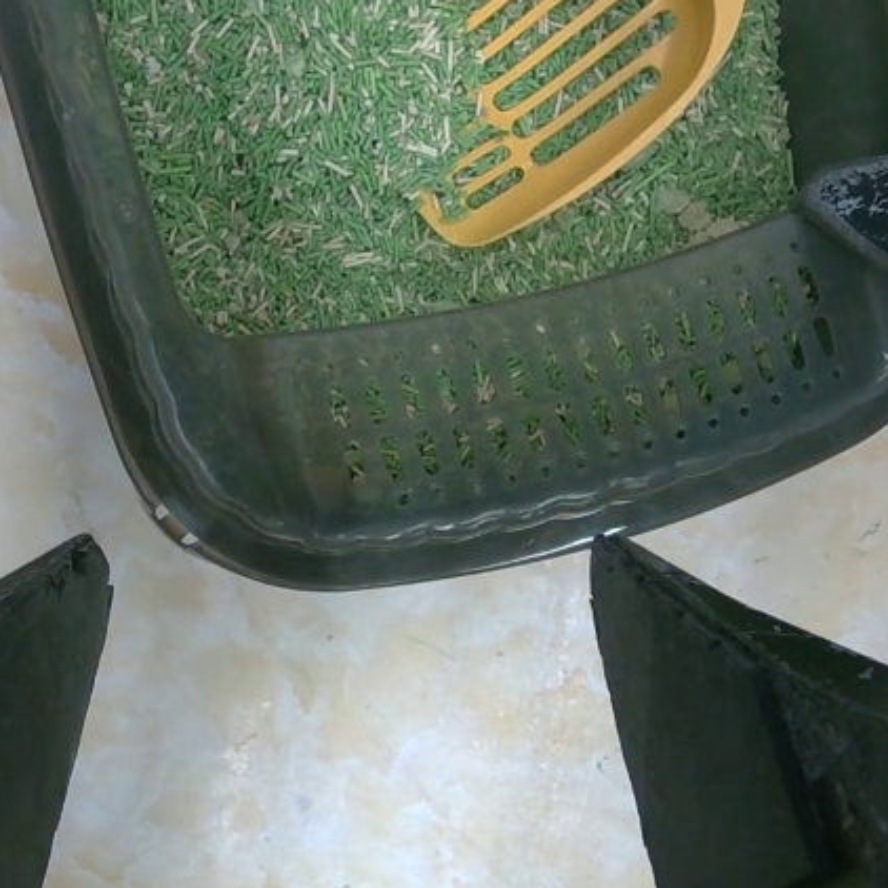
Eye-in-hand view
If the robot picked up the litter box @ (487, 436), which way would it have to carry it in the image to reach the yellow litter scoop @ (602, 41), down or up? Return JSON.
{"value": "up"}
Is the litter box @ (487, 436) farther right than the robot hand? Return JSON.
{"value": true}
Picture-wise, does getting the litter box @ (487, 436) to the green litter @ (295, 83) require moving it down or up? Return JSON.
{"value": "up"}
I need the green litter @ (295, 83) at the litter box @ (487, 436). Do I move it left or right in the picture? Return JSON.
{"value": "right"}
Does the yellow litter scoop @ (602, 41) sit left of your fingertips? Return JSON.
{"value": false}
Assess: does a 30 centimetres forward motion of the gripper take the fingertips past the yellow litter scoop @ (602, 41)? Return JSON.
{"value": true}
